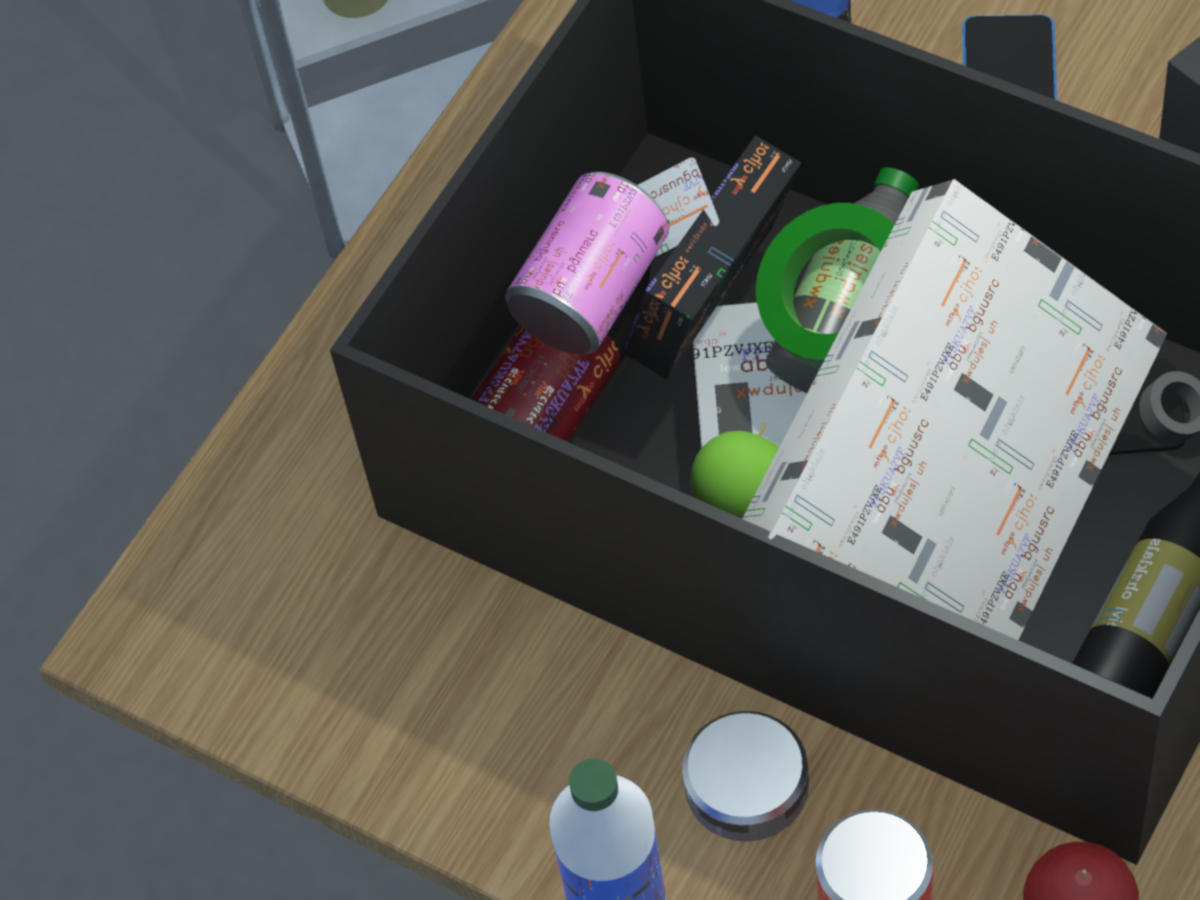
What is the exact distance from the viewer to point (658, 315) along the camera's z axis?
2131 millimetres

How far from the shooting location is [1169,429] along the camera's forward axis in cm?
217.2

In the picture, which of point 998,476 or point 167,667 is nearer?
point 998,476

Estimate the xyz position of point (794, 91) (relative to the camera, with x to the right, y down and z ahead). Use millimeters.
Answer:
(143, -263, 2241)

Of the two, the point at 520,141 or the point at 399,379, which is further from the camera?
the point at 520,141

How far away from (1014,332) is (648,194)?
10.94 inches

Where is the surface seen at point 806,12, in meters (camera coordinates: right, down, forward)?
(0.146, -0.309, 2.162)

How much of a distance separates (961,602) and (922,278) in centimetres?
21.3

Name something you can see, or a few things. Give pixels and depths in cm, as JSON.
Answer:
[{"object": "bottle", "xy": [605, 837], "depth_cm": 190.9}, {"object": "can", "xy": [587, 263], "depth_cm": 208.7}]

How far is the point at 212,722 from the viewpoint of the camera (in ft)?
7.06

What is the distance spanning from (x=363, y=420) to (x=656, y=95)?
400mm

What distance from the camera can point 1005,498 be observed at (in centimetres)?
201.0

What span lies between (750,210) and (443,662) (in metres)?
0.39

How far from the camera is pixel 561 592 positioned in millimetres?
2168

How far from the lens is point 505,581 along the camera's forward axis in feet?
7.19

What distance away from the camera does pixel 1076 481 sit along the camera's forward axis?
2.03 meters

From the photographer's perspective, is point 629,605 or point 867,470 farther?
point 629,605

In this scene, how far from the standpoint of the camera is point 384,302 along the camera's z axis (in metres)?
2.07
